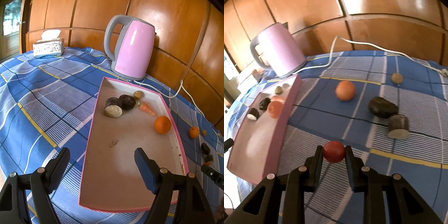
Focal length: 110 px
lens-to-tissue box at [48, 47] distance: 40.5 cm
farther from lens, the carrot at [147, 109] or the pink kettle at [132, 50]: the pink kettle
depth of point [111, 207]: 10.0 cm
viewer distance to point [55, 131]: 16.5 cm
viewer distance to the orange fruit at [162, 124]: 20.9 cm
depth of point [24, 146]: 13.8 cm
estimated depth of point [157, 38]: 39.7 cm
